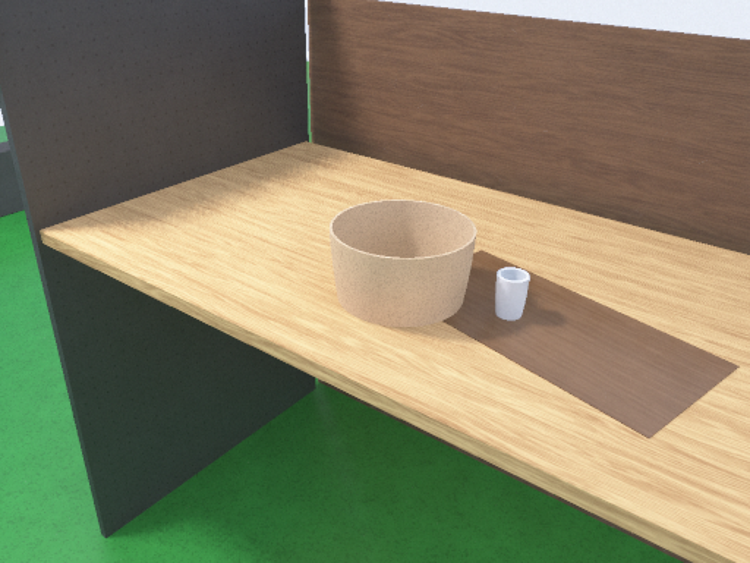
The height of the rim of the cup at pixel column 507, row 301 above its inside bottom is 6.2 centimeters.
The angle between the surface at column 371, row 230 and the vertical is 5 degrees.
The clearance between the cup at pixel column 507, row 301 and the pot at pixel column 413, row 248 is 4.1 centimeters.
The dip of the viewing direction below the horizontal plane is 28 degrees.
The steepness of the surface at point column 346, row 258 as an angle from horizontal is 86 degrees.
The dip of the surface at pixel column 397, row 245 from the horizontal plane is 84 degrees.
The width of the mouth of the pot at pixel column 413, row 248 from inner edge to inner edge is 21.6 centimeters.
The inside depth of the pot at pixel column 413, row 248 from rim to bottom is 11.5 centimeters.
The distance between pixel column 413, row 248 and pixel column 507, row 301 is 22.0 centimeters.
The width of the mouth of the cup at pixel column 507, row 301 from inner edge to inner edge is 3.8 centimeters.
